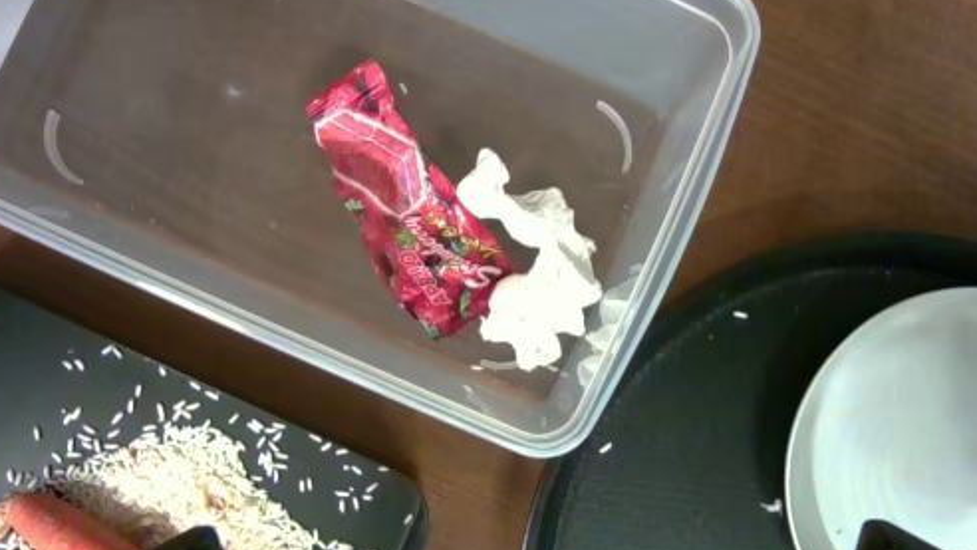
The red foil wrapper at pixel <439, 261> has a depth from the camera of 12.3 inches.
The red foil wrapper at pixel <439, 261> is roughly 1.8 inches across.
From the carrot at pixel <82, 547> to the red foil wrapper at pixel <439, 261> it is 8.2 inches.
Tip to tip, the red foil wrapper at pixel <439, 261> measures about 5.1 inches.
